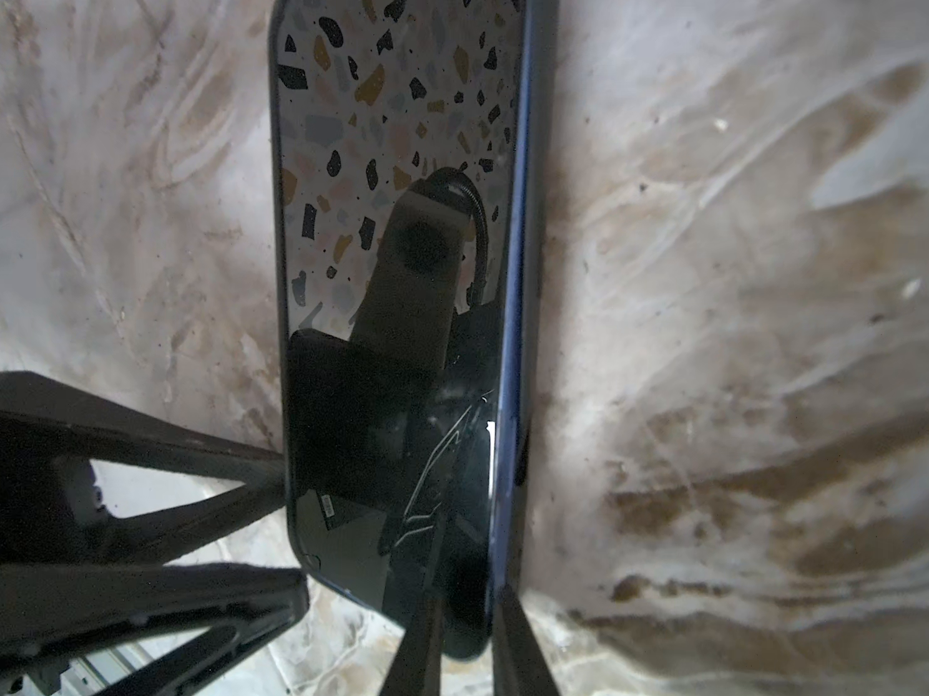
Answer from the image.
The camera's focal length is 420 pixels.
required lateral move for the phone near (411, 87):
left
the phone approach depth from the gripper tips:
4.5 cm
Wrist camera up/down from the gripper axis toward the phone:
up
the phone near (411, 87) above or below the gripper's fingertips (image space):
above
